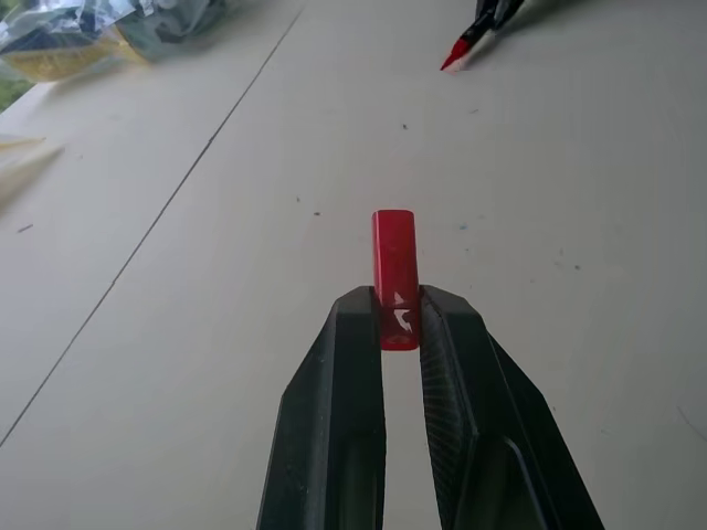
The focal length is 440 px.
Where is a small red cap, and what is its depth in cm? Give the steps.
Position in the image: (396, 275)
Endpoints: (394, 209), (398, 350)
Span in pixels = √((398 - 394)² + (350 - 209)²) = 141 px
Physical span ≈ 3.4 cm
Distance from the camera = focal length × physical span / span in pixels = 440 × 3.4 / 141 = 10.6 cm
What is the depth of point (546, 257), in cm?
18.0
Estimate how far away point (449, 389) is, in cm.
6.9
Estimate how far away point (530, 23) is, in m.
0.29
